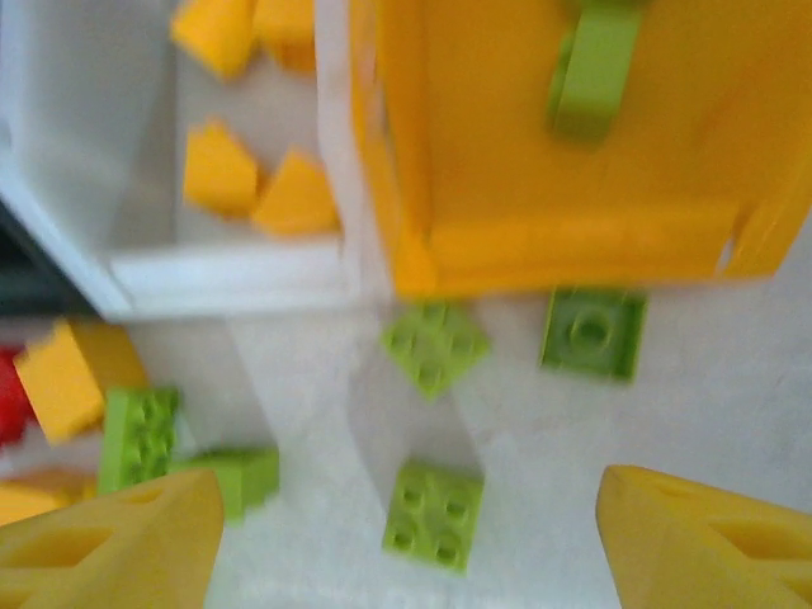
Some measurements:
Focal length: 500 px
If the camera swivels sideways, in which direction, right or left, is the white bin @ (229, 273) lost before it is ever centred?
right

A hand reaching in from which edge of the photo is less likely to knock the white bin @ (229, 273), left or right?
right

